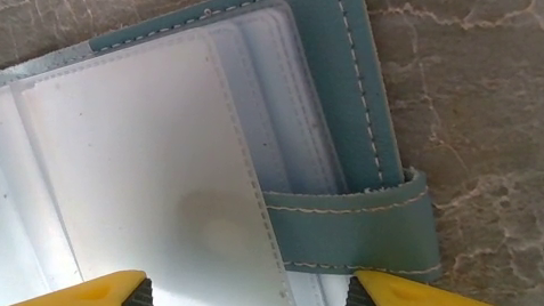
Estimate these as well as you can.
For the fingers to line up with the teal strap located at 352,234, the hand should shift 19 mm to the right.
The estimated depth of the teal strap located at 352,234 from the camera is 82 mm.
